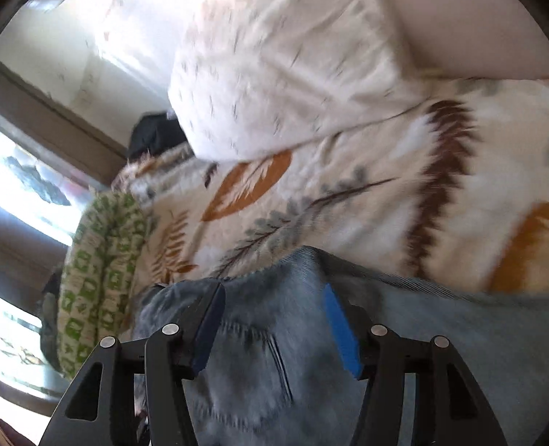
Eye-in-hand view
Is point (x=424, y=123) at less than 0.4 m from the camera?
Yes.
Is point (x=354, y=226) at less than 0.1 m from the camera?
No.
Is the pants at (x=280, y=349) at less than 0.1 m from the camera?
No.
Is point (x=269, y=123) at less than 0.4 m from the camera?
Yes.
